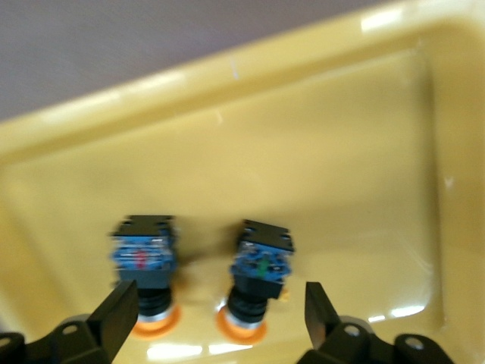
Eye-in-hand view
I can touch the tray @ <341, 152> with my fingertips by moving 2.8 inches right, 3.0 inches up and 1.1 inches forward.
